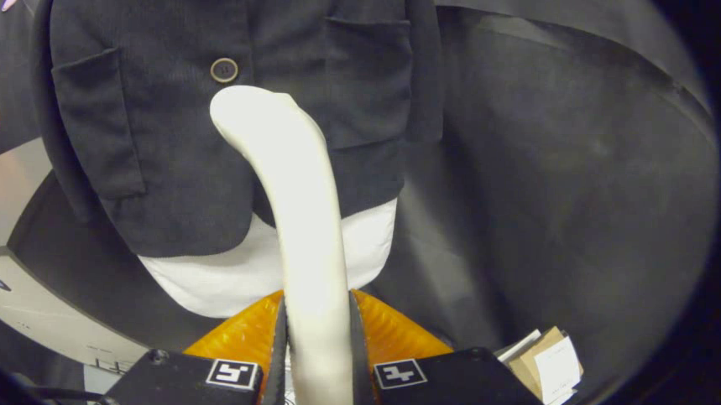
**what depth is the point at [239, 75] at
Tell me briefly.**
Looking through the camera, the point at [239, 75] is about 17.1 cm away.

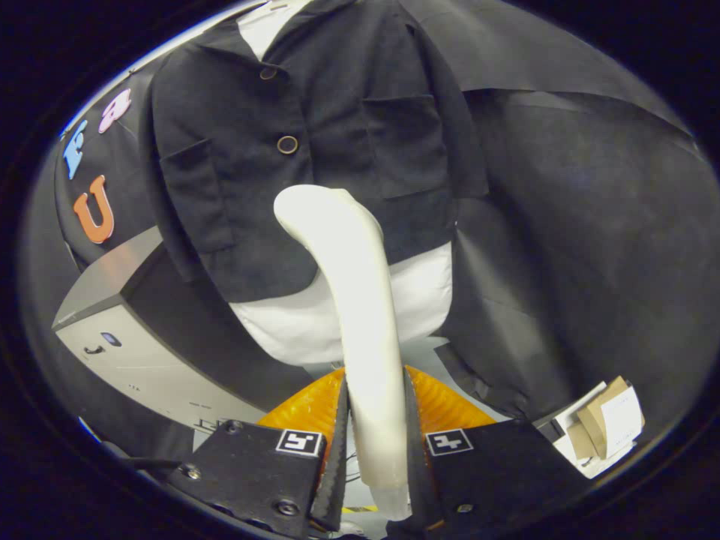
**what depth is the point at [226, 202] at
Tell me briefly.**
Looking through the camera, the point at [226, 202] is about 23.1 cm away.

